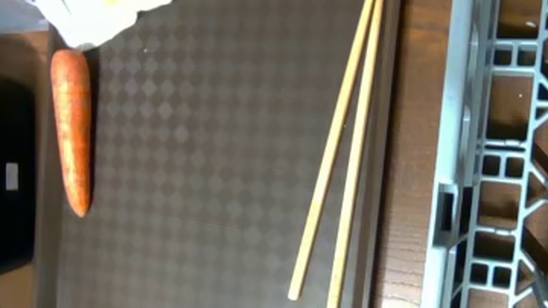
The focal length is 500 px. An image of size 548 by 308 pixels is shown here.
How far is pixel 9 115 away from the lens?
0.453 m

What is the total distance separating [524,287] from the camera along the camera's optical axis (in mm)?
284

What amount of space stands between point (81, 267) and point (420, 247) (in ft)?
0.971

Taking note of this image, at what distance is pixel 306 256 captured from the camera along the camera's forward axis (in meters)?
0.349

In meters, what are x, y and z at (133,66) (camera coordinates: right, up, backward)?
(-0.113, 0.070, -0.428)

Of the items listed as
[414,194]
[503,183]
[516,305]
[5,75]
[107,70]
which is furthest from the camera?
[5,75]

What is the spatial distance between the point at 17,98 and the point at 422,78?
348 mm

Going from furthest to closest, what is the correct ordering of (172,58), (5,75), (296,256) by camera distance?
(5,75), (172,58), (296,256)

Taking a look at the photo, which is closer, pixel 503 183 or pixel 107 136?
pixel 503 183

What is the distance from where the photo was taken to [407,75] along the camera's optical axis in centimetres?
32.9

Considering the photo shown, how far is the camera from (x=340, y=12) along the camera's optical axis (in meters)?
0.350

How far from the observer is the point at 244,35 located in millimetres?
383

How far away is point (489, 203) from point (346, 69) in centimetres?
13.2

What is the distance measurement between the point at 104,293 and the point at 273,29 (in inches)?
10.32

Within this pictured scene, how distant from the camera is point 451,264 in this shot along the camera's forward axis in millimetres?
248

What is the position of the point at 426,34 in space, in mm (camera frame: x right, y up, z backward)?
(102, 79, -325)

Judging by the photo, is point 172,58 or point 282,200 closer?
point 282,200

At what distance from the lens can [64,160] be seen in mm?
432

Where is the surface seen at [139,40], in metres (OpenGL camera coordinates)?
(-0.107, 0.091, -0.426)

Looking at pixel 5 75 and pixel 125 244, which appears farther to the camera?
pixel 5 75

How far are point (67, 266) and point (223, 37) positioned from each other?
24.3 cm

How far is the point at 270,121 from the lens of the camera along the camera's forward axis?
37.0 centimetres

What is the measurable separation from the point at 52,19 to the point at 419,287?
1.204 ft
